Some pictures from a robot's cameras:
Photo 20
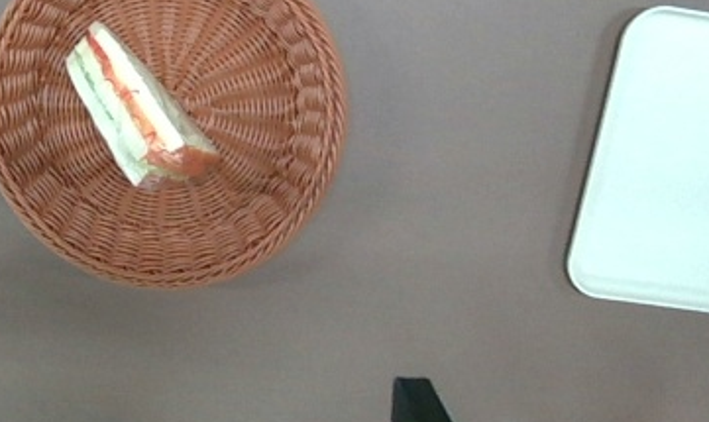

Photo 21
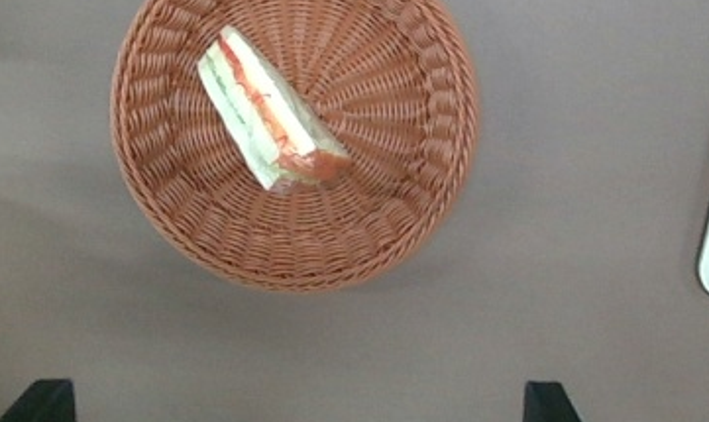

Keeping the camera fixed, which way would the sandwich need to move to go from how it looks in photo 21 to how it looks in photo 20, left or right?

left

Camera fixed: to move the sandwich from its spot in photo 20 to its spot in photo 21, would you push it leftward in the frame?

no

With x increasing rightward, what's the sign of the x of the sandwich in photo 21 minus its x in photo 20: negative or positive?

positive

